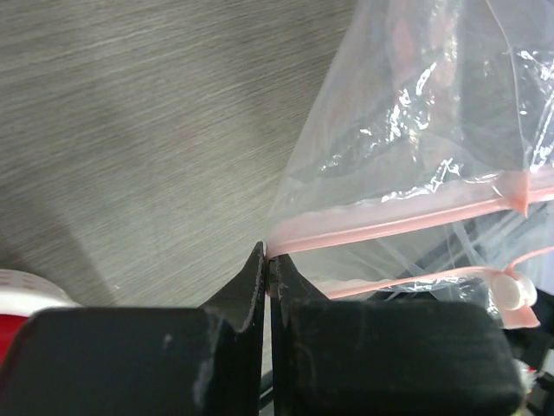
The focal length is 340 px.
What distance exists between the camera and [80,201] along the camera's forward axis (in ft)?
0.746

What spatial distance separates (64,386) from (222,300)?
0.058 metres

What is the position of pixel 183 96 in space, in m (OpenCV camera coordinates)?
(-0.068, -0.082, 0.245)

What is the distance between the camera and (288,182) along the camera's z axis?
1.012 ft

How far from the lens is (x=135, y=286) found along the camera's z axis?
0.261 metres

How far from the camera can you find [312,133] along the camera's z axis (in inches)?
12.24

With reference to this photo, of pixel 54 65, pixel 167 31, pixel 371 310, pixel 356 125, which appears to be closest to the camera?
pixel 371 310

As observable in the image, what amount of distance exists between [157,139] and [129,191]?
1.63 inches

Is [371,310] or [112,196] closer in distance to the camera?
[371,310]

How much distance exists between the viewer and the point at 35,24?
0.193 metres

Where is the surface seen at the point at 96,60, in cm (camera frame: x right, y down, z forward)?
(-11.4, -9.4, 21.2)

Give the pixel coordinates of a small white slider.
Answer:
(511, 291)

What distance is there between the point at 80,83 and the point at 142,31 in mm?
53

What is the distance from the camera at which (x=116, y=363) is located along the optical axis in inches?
1.21

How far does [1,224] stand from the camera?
20.7 centimetres

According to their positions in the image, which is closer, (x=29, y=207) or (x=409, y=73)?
(x=29, y=207)

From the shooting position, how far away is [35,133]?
205 mm

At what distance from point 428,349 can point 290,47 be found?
287mm
